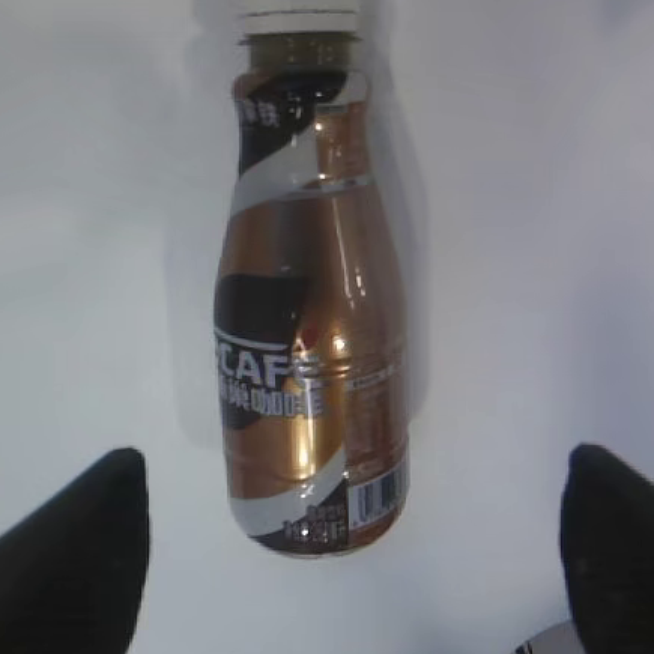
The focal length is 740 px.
> Tell me the sideways offset of the bottle relative to the end effector.
1.2cm left
> Say the depth of the bottle.
19.4cm
> From the hand camera, give the bottle's vertical offset from the gripper centerline.
0.5cm up
